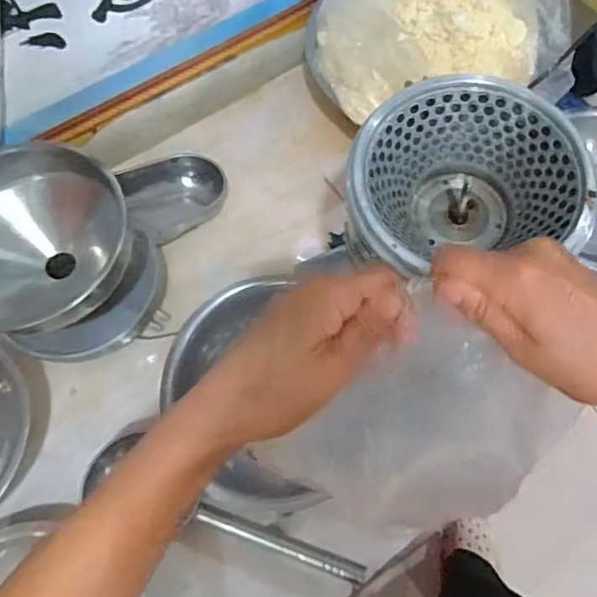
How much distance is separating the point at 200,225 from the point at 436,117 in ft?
1.80

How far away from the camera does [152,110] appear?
1078 millimetres

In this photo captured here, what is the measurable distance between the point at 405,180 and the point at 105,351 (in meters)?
0.55

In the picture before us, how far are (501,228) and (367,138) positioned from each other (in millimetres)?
181

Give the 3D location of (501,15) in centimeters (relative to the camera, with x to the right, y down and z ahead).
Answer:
(34.4, -48.2, 91.2)

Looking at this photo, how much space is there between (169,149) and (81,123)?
157 mm

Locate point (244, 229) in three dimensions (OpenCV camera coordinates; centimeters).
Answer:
(-8.8, -12.9, 103.5)

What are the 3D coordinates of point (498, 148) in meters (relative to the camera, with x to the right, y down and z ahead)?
(0.220, -0.166, 0.601)

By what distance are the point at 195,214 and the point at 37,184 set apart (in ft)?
0.96

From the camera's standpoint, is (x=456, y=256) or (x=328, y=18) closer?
(x=456, y=256)

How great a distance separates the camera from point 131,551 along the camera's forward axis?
293mm

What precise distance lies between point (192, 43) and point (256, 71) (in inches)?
5.89

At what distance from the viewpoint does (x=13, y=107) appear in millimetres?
919

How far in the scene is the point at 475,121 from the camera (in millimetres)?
598

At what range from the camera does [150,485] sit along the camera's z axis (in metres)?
0.29

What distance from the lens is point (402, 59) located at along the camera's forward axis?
84.4 centimetres

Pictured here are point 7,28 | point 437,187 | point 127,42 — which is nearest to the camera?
point 437,187

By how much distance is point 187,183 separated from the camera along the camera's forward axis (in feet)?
3.32

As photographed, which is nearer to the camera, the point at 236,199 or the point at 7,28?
the point at 7,28

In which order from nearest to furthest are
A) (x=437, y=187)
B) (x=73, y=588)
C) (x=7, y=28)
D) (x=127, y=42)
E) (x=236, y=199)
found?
(x=73, y=588)
(x=437, y=187)
(x=7, y=28)
(x=127, y=42)
(x=236, y=199)

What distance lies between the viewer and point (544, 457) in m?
1.27

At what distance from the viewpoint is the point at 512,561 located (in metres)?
1.25
